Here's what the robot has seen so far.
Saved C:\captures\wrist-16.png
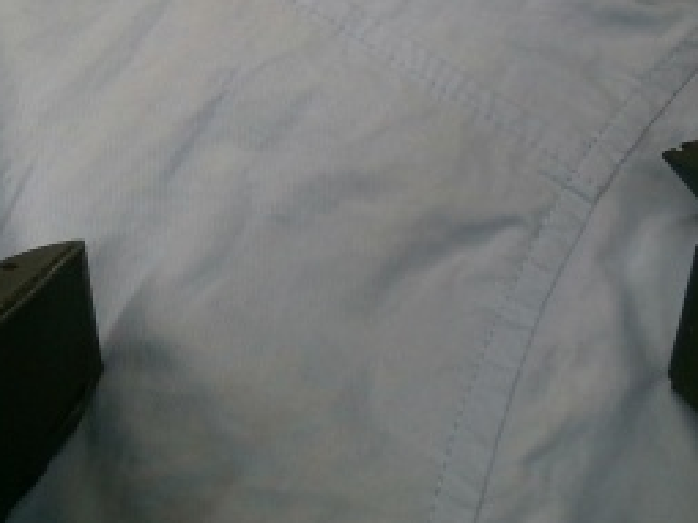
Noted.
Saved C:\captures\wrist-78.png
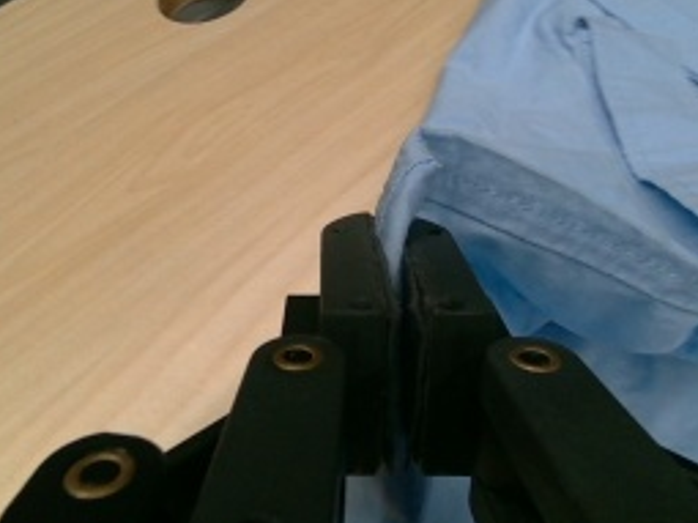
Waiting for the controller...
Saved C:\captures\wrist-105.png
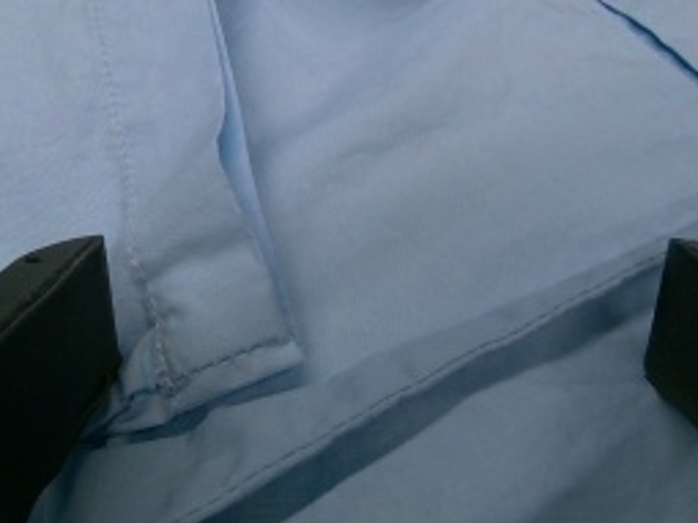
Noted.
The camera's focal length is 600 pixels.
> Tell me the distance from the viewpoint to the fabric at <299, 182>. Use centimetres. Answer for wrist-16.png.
about 11.1 cm
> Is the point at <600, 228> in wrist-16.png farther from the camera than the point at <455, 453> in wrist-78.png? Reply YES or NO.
YES
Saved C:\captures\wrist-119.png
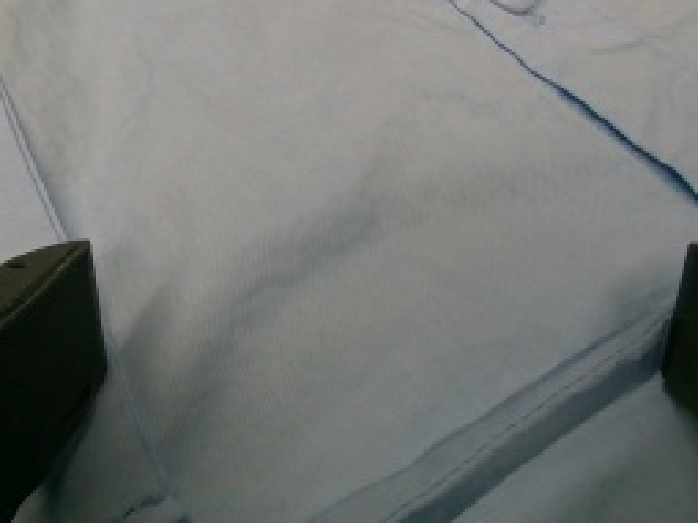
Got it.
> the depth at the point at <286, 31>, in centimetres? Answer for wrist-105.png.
about 13.0 cm
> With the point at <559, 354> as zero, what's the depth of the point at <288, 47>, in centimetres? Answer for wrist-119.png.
about 2.6 cm
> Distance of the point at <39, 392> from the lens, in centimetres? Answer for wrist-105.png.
about 7.2 cm
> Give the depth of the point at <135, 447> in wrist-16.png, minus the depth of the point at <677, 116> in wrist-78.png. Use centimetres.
-13.5 cm
